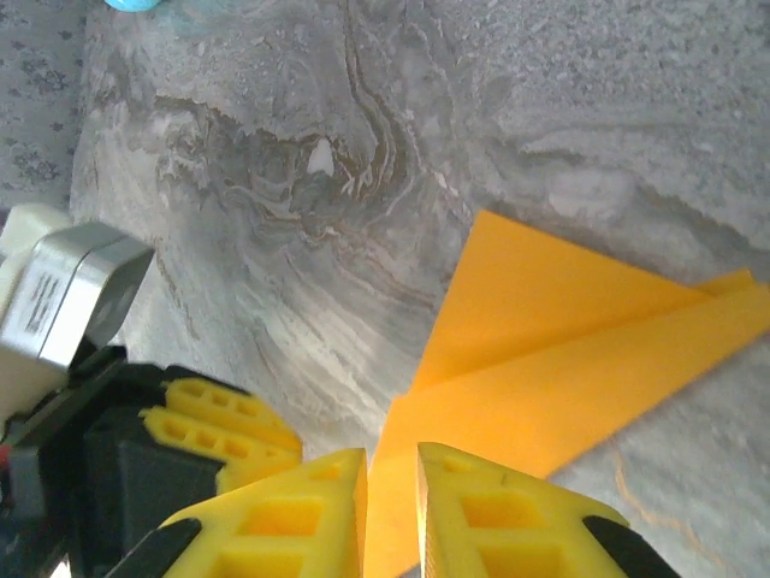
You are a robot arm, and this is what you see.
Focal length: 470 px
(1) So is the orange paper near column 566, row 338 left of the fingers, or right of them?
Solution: right
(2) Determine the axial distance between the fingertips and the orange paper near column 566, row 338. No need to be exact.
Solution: ~50 millimetres
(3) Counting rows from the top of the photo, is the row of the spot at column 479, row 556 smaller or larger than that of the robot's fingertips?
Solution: larger
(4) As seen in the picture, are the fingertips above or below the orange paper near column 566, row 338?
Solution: below
